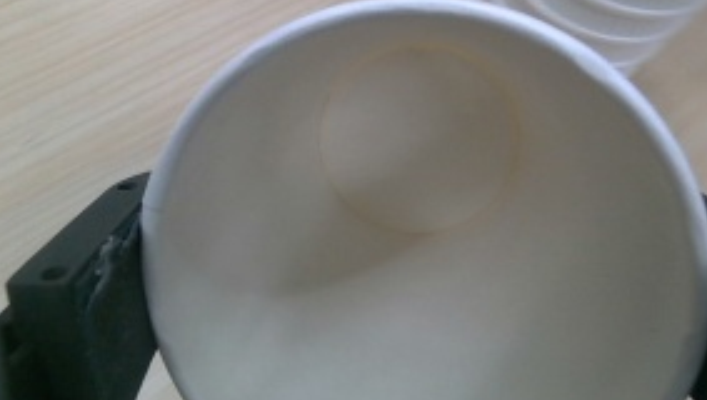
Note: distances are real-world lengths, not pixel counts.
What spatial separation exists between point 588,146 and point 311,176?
5.8cm

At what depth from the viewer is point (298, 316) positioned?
0.10m

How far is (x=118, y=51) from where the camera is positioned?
21.5 centimetres

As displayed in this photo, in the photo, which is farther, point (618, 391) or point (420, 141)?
point (420, 141)

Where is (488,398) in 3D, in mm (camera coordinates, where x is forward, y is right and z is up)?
(95, 23, -34)

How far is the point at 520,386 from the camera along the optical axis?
94mm

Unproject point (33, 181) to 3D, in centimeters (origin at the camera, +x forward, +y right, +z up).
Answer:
(19.2, -11.5, 0.7)

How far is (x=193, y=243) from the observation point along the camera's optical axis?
3.43 inches

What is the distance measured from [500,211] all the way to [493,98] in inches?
1.02

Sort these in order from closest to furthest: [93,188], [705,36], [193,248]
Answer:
[193,248] → [93,188] → [705,36]

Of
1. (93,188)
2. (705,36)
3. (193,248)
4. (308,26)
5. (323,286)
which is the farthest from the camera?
(705,36)

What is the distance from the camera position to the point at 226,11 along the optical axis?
0.753 feet

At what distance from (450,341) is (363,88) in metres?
0.05

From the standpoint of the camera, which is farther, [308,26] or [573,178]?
[573,178]

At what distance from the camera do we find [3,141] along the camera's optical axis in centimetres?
19.5

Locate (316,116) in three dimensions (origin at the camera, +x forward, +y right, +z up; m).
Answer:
(0.114, -0.008, 0.018)

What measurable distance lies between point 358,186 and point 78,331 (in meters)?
0.08

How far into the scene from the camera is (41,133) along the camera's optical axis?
19.8 centimetres

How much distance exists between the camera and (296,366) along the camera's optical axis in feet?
0.32

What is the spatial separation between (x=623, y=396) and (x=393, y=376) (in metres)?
0.04

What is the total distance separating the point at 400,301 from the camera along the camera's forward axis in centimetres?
11.6

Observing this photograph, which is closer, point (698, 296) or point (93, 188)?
point (698, 296)

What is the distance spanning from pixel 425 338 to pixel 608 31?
0.14 meters
